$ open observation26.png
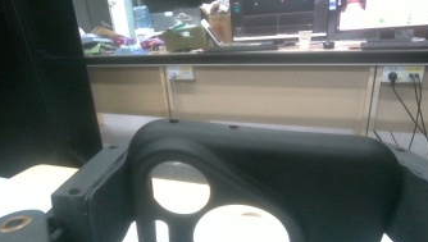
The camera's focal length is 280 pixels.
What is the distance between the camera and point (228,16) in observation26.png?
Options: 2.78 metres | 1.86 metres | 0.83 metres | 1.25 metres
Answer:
1.86 metres
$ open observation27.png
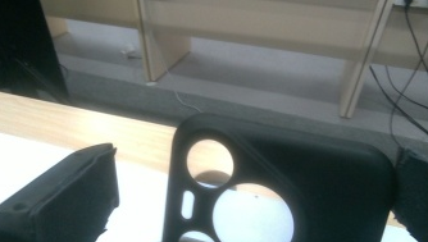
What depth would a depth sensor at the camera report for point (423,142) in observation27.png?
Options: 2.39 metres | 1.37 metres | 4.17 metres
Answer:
1.37 metres
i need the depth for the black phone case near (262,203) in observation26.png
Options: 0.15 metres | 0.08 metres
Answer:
0.08 metres
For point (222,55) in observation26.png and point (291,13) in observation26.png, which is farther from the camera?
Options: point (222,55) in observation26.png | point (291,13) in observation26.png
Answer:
point (291,13) in observation26.png
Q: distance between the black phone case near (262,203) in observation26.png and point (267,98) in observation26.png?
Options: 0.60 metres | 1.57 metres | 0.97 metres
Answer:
1.57 metres
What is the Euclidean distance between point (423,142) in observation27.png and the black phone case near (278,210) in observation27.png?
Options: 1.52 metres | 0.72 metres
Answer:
1.52 metres
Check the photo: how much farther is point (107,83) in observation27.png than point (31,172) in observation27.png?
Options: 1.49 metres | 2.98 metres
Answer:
1.49 metres
